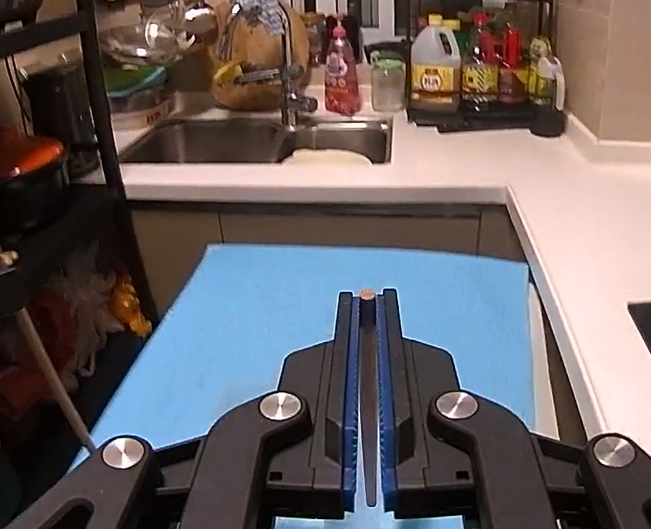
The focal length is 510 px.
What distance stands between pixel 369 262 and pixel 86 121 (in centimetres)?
74.2

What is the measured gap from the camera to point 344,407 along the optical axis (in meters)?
0.08

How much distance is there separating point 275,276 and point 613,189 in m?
0.66

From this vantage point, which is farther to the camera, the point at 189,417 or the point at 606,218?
the point at 606,218

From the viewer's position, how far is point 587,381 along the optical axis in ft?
1.63

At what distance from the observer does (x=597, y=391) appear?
478 mm

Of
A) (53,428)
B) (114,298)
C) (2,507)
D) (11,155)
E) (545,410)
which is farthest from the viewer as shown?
(114,298)

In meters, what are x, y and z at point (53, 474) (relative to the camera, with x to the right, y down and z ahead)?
(-0.517, 0.416, 0.807)

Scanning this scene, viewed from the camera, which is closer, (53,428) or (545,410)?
(545,410)

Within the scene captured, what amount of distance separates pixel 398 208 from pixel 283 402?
92.0cm

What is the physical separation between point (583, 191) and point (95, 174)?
1.06 meters

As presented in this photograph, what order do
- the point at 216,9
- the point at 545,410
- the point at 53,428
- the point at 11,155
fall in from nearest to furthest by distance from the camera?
the point at 545,410
the point at 11,155
the point at 53,428
the point at 216,9

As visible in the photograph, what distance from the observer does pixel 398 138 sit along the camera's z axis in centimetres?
119.1

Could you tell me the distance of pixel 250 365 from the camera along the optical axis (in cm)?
64.3

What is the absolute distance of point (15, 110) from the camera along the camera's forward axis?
1005mm

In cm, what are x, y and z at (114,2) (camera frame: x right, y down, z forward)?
(-69.4, -80.0, 135.1)

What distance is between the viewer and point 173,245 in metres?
1.12

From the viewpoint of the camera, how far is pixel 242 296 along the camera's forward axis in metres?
0.77

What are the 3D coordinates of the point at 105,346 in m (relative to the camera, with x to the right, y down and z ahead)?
(-0.532, 0.212, 1.138)

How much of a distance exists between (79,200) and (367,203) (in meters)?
0.60

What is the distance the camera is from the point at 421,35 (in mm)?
1190

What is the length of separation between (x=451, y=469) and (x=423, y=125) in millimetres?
1277

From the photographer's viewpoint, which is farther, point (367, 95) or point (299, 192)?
point (367, 95)
